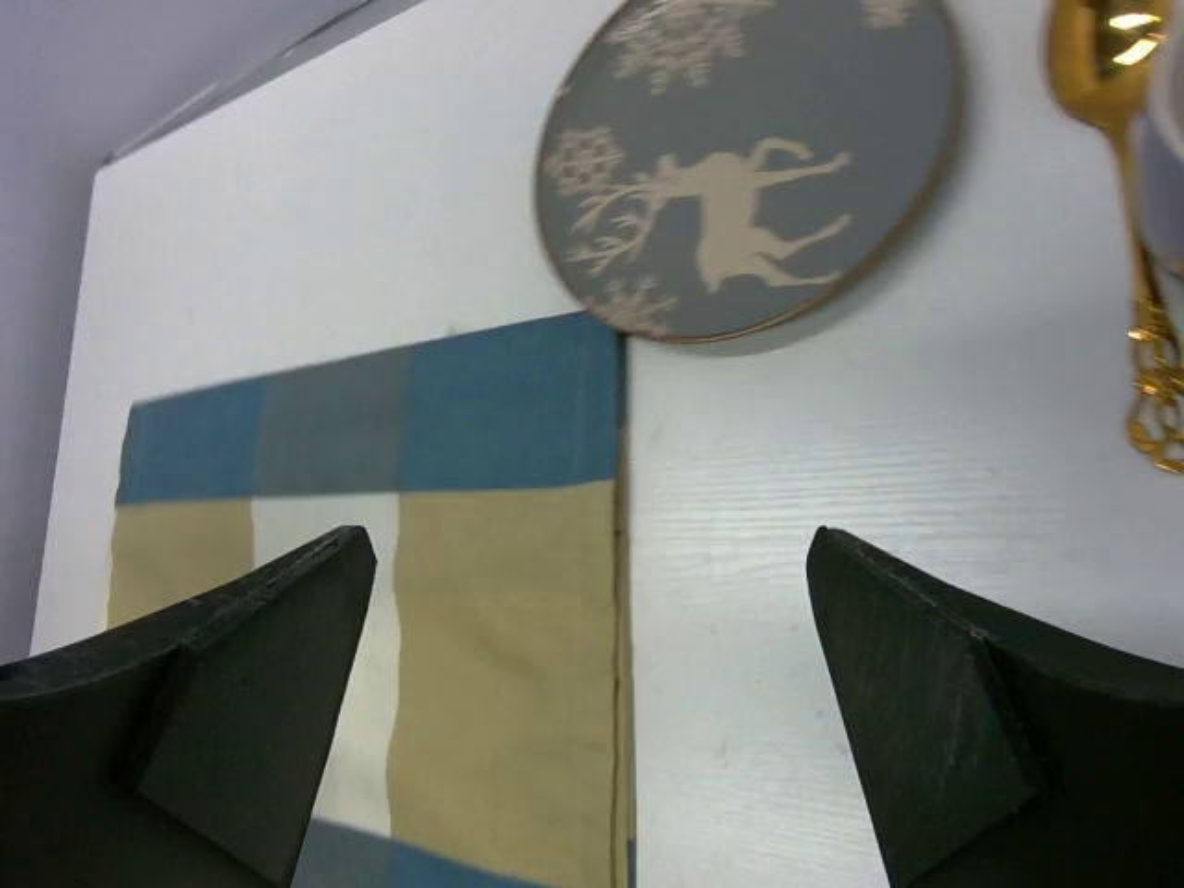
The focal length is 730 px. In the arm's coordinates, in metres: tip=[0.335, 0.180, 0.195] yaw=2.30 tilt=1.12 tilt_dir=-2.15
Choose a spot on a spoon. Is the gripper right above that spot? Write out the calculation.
Spoon: pixel (1103, 41)
Going straight down, the gripper lands at: (805, 566)
Gap right in the image ≈ 0.127 m
Gap up in the image ≈ 0.191 m
Image right, in the arm's axes = (cos(yaw), sin(yaw)) = (cos(2.30), sin(2.30)) = (-0.666, 0.746)
Image up, in the arm's axes = (-sin(yaw), cos(yaw)) = (-0.746, -0.666)
Move = gap right × image right + gap up × image up = 0.127 × (-0.666, 0.746) + 0.191 × (-0.746, -0.666) = (-0.227, -0.032) m
Target = tip + move = (0.335, 0.180) + (-0.227, -0.032) = (0.108, 0.148) m
Distance to move = √((-0.227)² + (-0.032)²) = 0.229 m
Lined up (within 0.02 m)? 0.229 ≥ 0.02, so no
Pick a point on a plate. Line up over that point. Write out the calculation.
Plate: pixel (737, 148)
Going straight down, the gripper lands at: (805, 566)
Gap right in the image ≈ -0.018 m
Gap up in the image ≈ 0.202 m
Image right, in the arm's axes = (cos(yaw), sin(yaw)) = (cos(2.30), sin(2.30)) = (-0.666, 0.746)
Image up, in the arm's axes = (-sin(yaw), cos(yaw)) = (-0.746, -0.666)
Move = gap right × image right + gap up × image up = -0.018 × (-0.666, 0.746) + 0.202 × (-0.746, -0.666) = (-0.139, -0.148) m
Target = tip + move = (0.335, 0.180) + (-0.139, -0.148) = (0.196, 0.032) m
Distance to move = √((-0.139)² + (-0.148)²) = 0.203 m
Lined up to begin with (within 0.02 m)? 0.203 ≥ 0.02, so no
